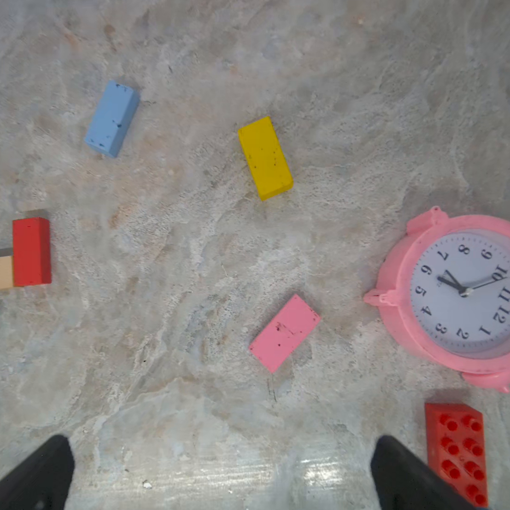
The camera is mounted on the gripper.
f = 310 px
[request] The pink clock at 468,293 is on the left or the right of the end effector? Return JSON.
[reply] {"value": "right"}
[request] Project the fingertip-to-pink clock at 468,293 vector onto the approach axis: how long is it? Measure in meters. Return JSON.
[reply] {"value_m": 0.14}
